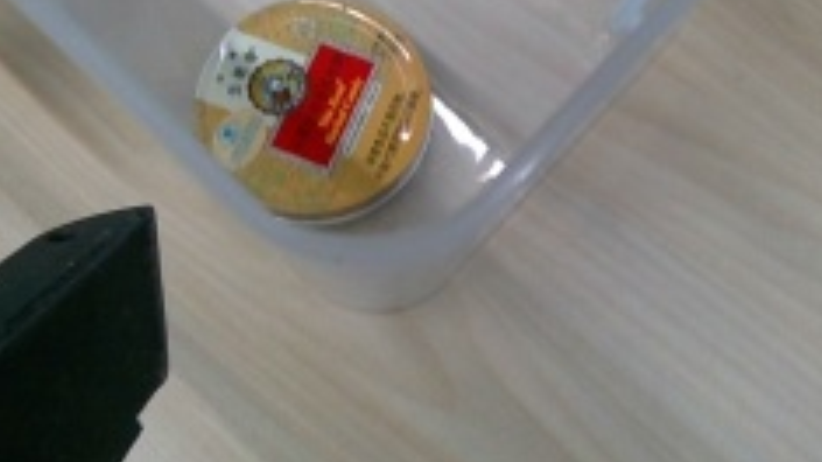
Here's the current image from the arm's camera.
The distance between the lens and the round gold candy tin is 235 mm.
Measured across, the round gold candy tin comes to 73 mm.
